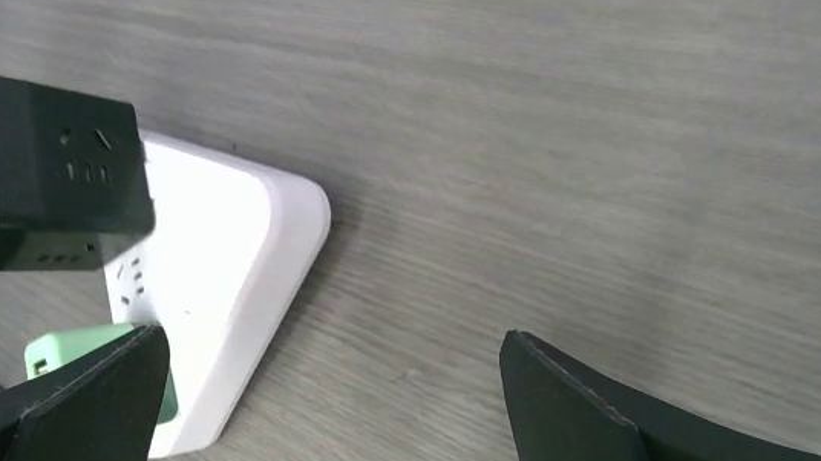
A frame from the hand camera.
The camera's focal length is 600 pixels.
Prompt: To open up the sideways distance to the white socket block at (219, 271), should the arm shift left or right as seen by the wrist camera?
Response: Right.

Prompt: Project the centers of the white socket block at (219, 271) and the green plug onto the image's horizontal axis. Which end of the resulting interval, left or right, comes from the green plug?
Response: Left.

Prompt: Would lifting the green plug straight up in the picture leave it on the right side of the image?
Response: No.

